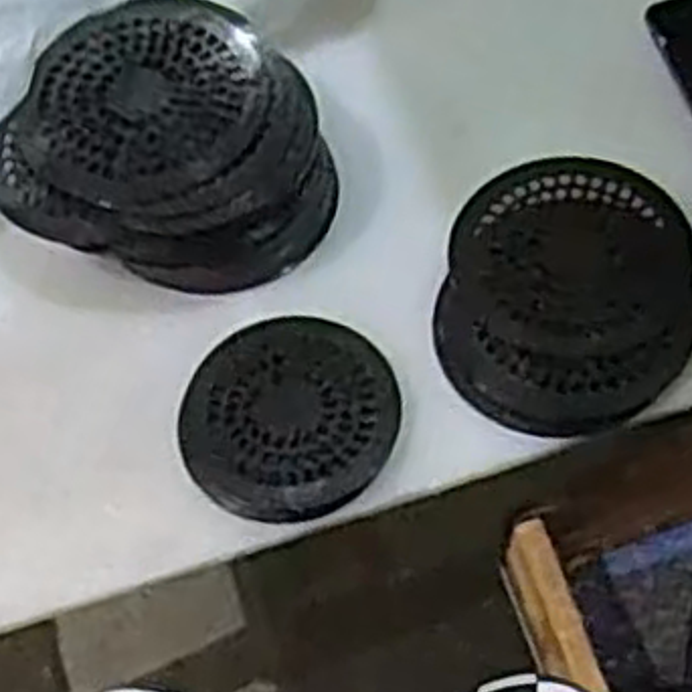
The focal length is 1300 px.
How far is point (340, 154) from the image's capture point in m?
0.699

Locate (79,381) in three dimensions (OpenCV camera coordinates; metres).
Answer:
(-0.126, 0.018, 0.637)

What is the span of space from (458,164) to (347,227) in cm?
6.9

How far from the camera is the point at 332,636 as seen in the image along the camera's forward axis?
0.968 meters

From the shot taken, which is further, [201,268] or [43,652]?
[43,652]

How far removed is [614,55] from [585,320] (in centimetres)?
17.1

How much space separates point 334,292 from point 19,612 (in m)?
0.210

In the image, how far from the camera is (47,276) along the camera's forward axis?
664mm

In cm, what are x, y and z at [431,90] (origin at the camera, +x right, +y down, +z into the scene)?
(4.7, -13.7, 72.2)

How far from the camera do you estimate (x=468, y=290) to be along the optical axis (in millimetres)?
633

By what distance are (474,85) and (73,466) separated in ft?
0.969

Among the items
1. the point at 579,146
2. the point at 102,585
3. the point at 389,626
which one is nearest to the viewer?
the point at 102,585

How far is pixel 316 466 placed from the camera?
601 mm

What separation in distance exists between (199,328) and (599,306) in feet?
0.632

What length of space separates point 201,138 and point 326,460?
0.162m

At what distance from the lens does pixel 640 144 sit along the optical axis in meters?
0.683

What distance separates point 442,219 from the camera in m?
0.670

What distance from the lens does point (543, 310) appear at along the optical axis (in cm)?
62.3

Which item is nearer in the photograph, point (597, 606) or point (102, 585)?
point (102, 585)

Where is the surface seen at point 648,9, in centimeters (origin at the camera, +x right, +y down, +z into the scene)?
(16.3, -18.0, 71.4)

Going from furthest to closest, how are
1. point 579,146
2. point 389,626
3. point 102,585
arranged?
1. point 389,626
2. point 579,146
3. point 102,585

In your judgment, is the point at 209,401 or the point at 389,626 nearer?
the point at 209,401

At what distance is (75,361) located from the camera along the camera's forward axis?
64.3cm
